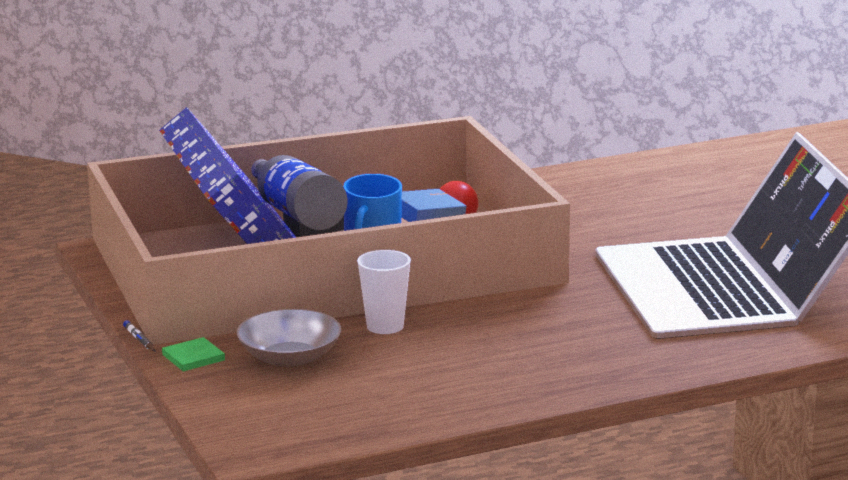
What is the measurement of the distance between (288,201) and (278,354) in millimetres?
281

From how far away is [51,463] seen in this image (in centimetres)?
442.5

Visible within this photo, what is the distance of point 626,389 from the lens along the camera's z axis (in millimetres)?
2679

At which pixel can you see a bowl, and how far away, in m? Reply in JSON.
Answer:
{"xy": [289, 336], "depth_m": 2.815}

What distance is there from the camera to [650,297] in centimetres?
291.4

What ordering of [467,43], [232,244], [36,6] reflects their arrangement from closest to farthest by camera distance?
[232,244] → [467,43] → [36,6]

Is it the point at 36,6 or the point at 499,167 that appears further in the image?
the point at 36,6

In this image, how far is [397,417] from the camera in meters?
2.61

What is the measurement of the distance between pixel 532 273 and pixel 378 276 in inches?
10.69

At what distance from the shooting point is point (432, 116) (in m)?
5.56

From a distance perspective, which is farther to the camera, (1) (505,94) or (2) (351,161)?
(1) (505,94)

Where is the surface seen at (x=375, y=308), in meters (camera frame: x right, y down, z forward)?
(-0.065, 0.091, 2.824)

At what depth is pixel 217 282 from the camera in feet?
9.23

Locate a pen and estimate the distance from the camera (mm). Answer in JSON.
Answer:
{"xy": [138, 335], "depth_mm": 2822}

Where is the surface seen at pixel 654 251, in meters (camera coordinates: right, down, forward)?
(0.333, 0.017, 3.065)

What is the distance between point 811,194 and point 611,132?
95.18 inches

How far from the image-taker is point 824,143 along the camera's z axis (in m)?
3.52

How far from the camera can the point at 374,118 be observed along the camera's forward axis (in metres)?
5.64

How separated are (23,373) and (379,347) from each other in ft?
7.22
